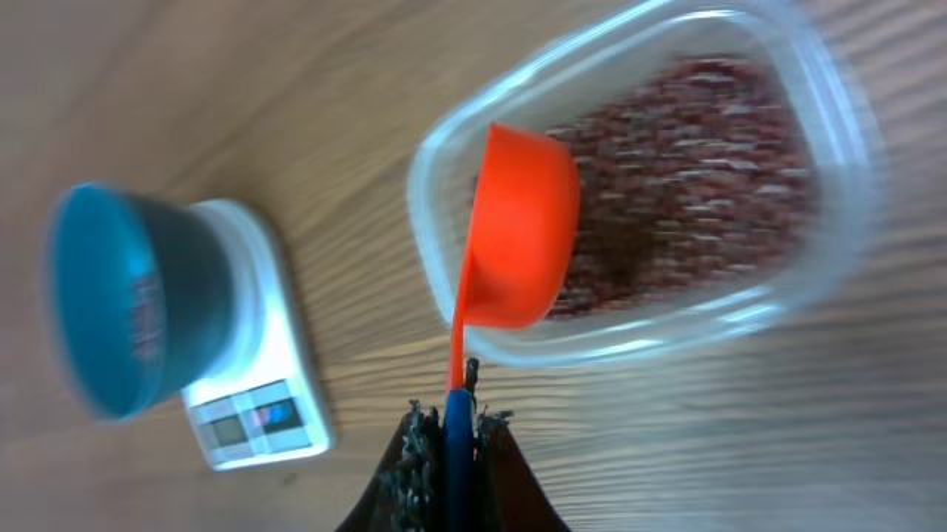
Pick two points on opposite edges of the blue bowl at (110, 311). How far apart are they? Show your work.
Physical size ≈ 13.8 cm
Edges: (115, 190), (168, 396)
Size in the image = √((168 − 115)² + (396 − 190)²) = 213 px
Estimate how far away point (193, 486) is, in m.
0.485
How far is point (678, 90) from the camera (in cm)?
19.7
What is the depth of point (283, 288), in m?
0.363
